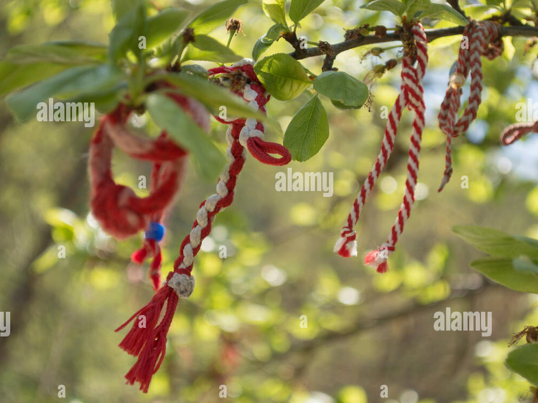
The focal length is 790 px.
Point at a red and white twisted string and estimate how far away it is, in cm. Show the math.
Pixel: (183, 278)
Edge pixels: (132, 383), (261, 85)
Span in the image = √((261 - 132)² + (383 - 85)²) = 325 px
Real span ≈ 12.5 cm
Depth = focal length × real span / span in the image = 790 × 12.5 / 325 = 30.4 cm
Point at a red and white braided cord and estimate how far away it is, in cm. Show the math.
Pixel: (413, 154)
Edge pixels: (384, 271), (422, 27)
Span in the image = √((422 - 384)² + (271 - 27)²) = 247 px
Real span ≈ 9.8 cm
Depth = focal length × real span / span in the image = 790 × 9.8 / 247 = 31.3 cm
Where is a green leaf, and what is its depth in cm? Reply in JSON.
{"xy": [516, 247], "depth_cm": 30.0}
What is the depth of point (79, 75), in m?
0.236
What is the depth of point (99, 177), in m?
0.252
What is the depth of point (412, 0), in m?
0.311
